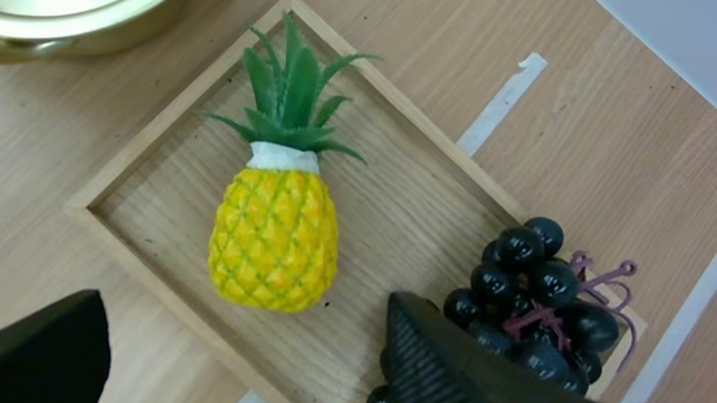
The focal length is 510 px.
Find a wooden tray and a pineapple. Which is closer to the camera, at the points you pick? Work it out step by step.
Wooden tray: pixel (421, 211), depth ≈ 27.2 cm
Pineapple: pixel (273, 254), depth ≈ 20.1 cm
Depths: 20.1 < 27.2
Closer to the camera: pineapple
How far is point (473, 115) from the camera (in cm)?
29.4
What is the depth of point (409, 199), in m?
0.27
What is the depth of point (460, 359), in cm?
8.1
